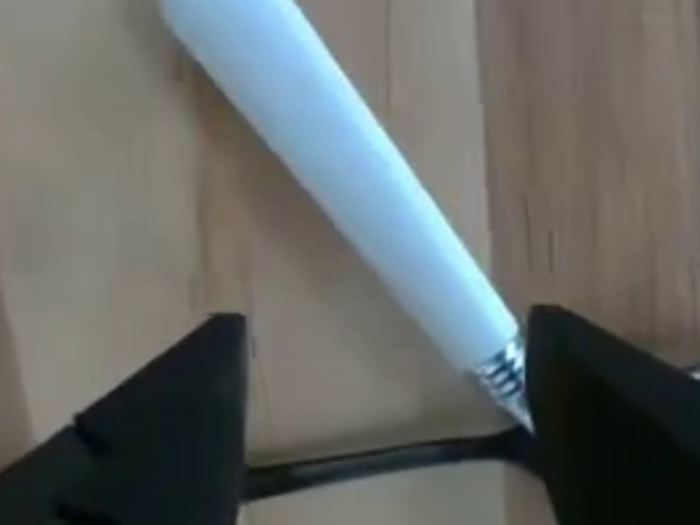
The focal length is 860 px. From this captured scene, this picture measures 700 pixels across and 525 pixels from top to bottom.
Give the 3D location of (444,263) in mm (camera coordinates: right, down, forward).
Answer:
(16, 0, 150)

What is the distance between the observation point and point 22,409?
0.514ft

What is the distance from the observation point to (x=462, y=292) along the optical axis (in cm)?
15.2

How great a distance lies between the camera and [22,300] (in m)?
0.15

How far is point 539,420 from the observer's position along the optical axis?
101 mm

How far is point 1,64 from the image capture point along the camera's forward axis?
0.453 feet

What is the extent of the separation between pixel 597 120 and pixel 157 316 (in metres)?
0.09

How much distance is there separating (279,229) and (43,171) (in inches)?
1.64

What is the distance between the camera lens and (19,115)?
0.14 meters

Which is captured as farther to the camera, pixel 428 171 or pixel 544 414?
pixel 428 171

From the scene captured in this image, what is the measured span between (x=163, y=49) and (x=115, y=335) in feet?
0.17

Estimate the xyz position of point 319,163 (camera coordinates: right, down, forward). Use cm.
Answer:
(-0.5, -1.7, 14.3)

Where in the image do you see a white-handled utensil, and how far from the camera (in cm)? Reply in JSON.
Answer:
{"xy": [340, 197], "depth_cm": 14.5}

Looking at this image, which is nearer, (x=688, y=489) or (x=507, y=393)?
(x=688, y=489)

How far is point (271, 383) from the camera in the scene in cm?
16.0

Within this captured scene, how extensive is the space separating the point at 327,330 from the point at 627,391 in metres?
0.08

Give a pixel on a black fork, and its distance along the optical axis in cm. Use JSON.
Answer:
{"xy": [356, 470], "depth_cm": 16.5}

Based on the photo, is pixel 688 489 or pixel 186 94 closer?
pixel 688 489

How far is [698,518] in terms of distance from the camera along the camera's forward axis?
69 millimetres
